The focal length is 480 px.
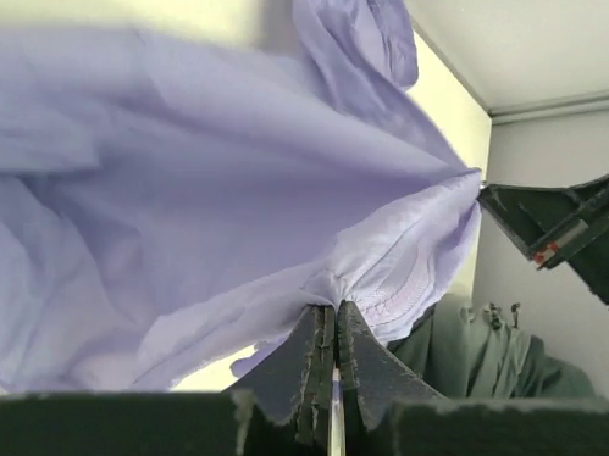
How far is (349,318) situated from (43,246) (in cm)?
26.8

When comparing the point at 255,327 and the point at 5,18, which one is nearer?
the point at 255,327

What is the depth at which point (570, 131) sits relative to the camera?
2.855ft

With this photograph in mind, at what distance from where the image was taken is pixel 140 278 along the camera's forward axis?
1.167 ft

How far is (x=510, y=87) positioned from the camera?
864 mm

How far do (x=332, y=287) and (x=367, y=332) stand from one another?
3.5 centimetres

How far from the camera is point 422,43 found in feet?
2.400

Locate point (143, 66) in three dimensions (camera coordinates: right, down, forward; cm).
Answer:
(-11.3, -11.4, 35.1)

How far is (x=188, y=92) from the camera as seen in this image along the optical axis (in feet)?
1.189

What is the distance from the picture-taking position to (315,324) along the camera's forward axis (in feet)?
0.378

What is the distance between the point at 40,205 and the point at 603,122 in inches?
35.20

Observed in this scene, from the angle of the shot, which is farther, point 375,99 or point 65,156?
point 375,99

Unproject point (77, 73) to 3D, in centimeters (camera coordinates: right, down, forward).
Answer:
(-15.0, -10.2, 33.1)

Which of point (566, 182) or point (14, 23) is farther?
point (566, 182)

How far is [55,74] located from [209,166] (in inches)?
4.57

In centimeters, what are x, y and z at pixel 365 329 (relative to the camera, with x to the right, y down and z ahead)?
(1.5, 2.4, 11.2)

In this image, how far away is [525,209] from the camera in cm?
41.2

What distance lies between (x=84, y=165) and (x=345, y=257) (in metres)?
0.244

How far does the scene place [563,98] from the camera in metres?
0.860

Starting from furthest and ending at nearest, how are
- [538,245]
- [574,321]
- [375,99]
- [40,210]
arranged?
[574,321], [375,99], [538,245], [40,210]

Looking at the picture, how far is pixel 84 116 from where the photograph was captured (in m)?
0.338

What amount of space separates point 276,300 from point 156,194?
249mm

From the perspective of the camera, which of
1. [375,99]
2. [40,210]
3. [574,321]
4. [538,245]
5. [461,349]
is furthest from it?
[574,321]
